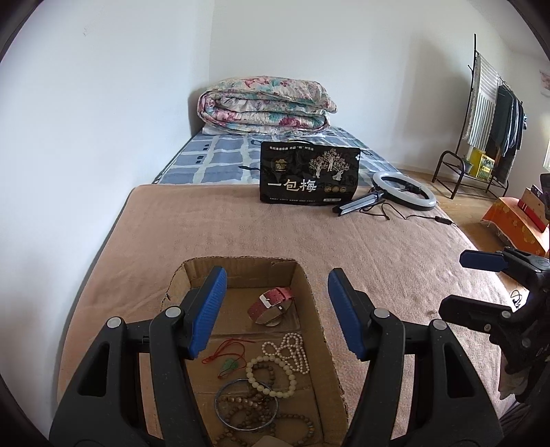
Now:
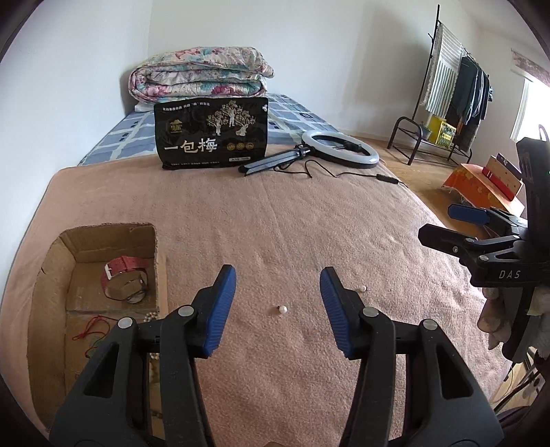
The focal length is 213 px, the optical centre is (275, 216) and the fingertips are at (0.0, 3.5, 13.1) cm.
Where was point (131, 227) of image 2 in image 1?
[273, 261]
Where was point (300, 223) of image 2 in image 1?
[389, 260]
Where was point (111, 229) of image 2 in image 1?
[251, 261]
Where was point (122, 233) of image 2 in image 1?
[260, 266]
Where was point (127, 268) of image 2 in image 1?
[285, 298]
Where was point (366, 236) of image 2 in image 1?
[433, 271]
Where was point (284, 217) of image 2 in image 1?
[376, 255]
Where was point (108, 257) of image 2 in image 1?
[236, 284]
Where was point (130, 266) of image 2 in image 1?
[287, 296]
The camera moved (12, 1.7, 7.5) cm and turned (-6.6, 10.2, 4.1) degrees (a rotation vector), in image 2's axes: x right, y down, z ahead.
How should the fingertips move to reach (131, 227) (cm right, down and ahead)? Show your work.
In image 1: (273, 261)
Lens distortion: too large to triangulate
Depth ≈ 20.7 cm
Right of the camera ≈ -17.0 cm
Down from the camera ≈ 1.2 cm
From the fingertips = (right, down, depth) - fingertips = (-17.0, 1.2, 20.7) - (0.0, 3.5, 13.1) = (-17.0, -2.3, 7.6) cm
Between the fingers? no
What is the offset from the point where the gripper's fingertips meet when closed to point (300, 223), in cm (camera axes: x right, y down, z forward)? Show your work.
In image 1: (389, 260)
Lens distortion: too large to triangulate
Depth ≈ 34.2 cm
Right of the camera = (x - centre x) · depth / focal length = (300 - 275) · 34.2 / 213 = 4.0 cm
Down from the camera = (y - centre y) · depth / focal length = (223 - 216) · 34.2 / 213 = 1.1 cm
From the fingertips = (right, down, depth) - fingertips = (4.0, 1.1, 34.2) - (0.0, 3.5, 13.1) = (4.0, -2.4, 21.1) cm
Between the fingers? no
